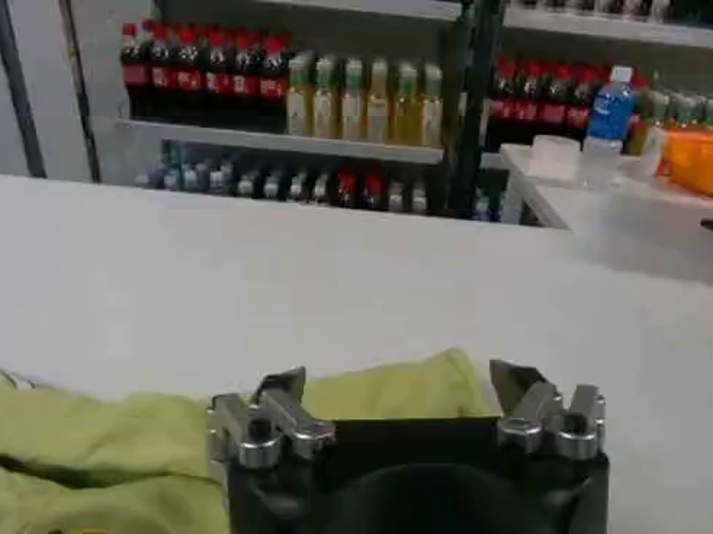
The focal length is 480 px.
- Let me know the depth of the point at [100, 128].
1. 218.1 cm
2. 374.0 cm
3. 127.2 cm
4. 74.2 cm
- 3.
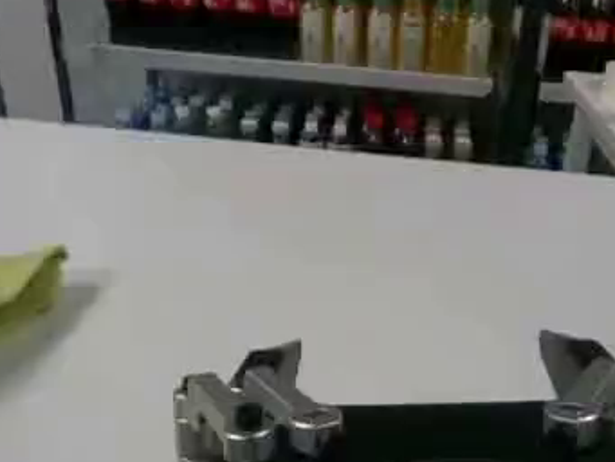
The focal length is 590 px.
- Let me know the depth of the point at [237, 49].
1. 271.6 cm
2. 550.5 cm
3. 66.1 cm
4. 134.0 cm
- 4.
